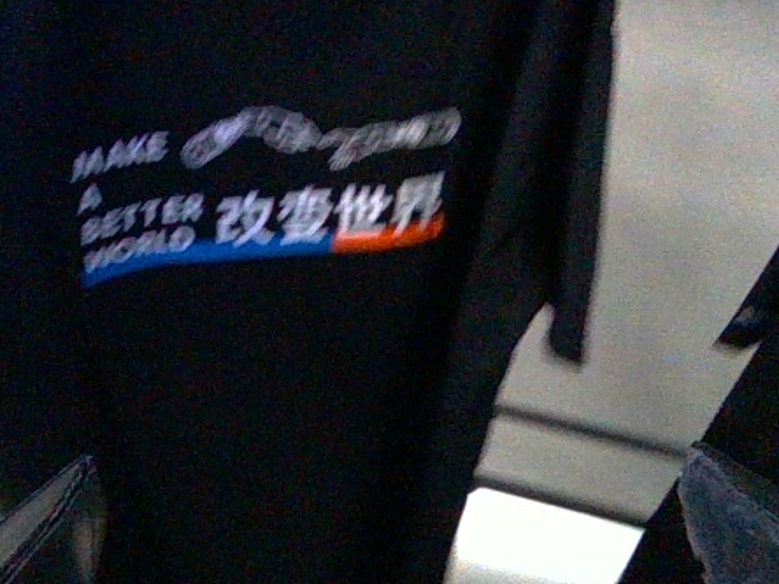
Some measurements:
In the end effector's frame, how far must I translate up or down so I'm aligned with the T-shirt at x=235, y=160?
down: 5.7 centimetres
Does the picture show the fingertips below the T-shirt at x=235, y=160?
yes
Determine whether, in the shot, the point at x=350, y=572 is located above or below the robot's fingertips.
below
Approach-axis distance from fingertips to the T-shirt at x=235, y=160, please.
around 31.5 centimetres
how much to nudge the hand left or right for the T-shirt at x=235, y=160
left: 5.8 centimetres
